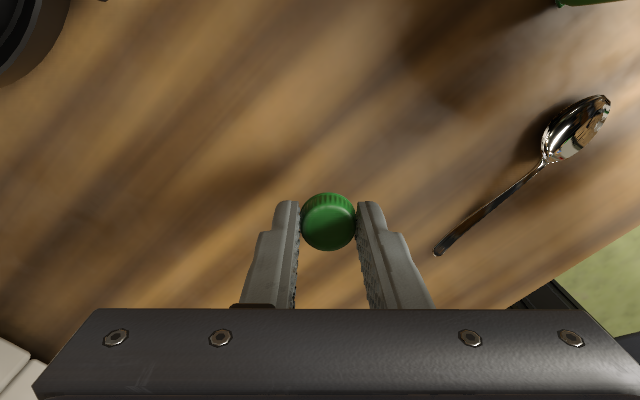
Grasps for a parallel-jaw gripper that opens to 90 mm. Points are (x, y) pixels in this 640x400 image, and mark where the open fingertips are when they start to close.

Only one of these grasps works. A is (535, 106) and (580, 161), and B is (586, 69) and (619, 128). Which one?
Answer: A

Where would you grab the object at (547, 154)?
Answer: [[507, 155], [532, 185]]

